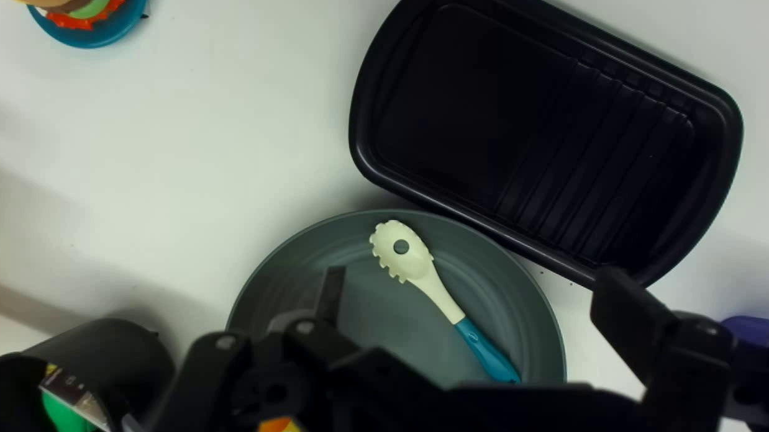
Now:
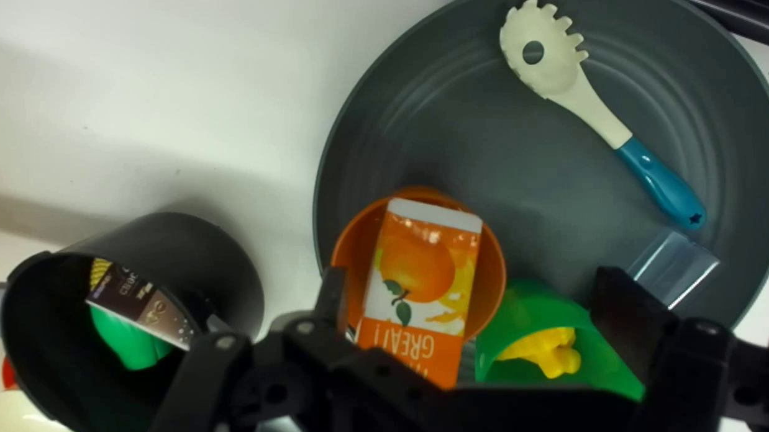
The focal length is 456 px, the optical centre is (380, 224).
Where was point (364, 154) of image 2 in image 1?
[271, 300]
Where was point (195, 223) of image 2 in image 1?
[137, 332]
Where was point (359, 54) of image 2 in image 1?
[280, 226]
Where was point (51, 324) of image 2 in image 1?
[9, 398]
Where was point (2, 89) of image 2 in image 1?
[17, 209]
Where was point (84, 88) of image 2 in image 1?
[77, 218]
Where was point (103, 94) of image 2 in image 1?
[90, 224]
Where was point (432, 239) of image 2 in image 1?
hidden
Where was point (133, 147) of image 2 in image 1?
[105, 264]
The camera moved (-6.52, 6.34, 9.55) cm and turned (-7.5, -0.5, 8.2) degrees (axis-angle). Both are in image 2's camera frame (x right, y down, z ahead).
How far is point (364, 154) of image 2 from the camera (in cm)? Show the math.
Same point in image 1: (271, 300)
Lens distortion: small
Without the rotation = (271, 300) rotated by (7.5, 0.5, -8.2) degrees = (284, 254)
Disparity in y = 254 − 154 = 100 px
Pixels from centre = 254 − 224 = 30 px
Depth = (focal length × move down − pixels from centre × move ahead) ÷ disparity = (456 × 6.34 − 30 × 9.55) ÷ 100 = (2891.04 − 286.5) ÷ 100 = 2604.54 ÷ 100 = 26.0 cm
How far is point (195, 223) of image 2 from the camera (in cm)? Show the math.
Same point in image 1: (137, 332)
Lens distortion: small
Without the rotation = (137, 332) rotated by (7.5, 0.5, -8.2) degrees = (162, 302)
Disparity in y = 302 − 223 = 79 px
Pixels from centre = 302 − 224 = 78 px
Depth = (focal length × move down − pixels from centre × move ahead) ÷ disparity = (456 × 6.34 − 78 × 9.55) ÷ 79 = (2891.04 − 744.9) ÷ 79 = 2146.14 ÷ 79 = 27.2 cm
